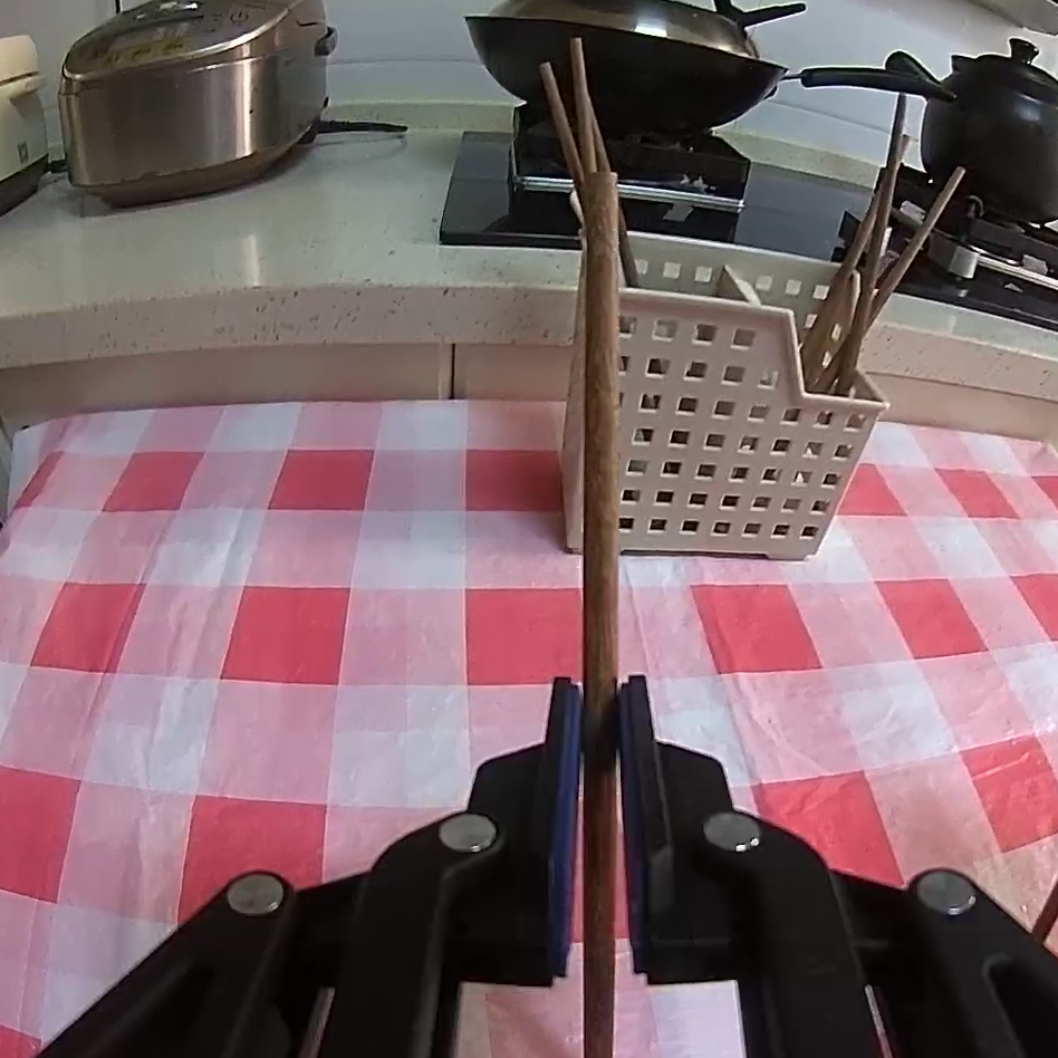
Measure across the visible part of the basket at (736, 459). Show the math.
Physical span ≈ 16.2 cm
Edge pixels: (743, 554), (758, 252)
Span in the image = √((758 - 743)² + (554 - 252)²) = 302 px
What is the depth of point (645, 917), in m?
0.07
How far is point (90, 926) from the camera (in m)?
0.17
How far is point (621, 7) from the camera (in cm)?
44.4
